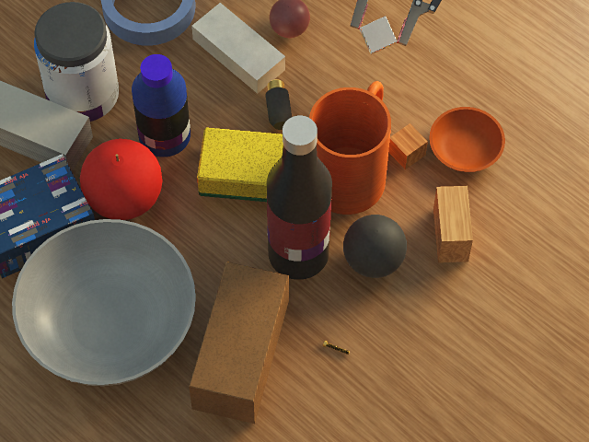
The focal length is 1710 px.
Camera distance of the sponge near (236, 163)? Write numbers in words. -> One hundred sixty-eight centimetres.
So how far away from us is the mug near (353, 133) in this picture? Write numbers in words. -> One hundred seventy-one centimetres.
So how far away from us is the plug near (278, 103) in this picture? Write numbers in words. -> One hundred seventy-three centimetres.
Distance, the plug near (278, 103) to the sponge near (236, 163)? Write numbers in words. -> Nine centimetres.
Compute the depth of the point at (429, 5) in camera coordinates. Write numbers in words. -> One hundred sixty-nine centimetres.
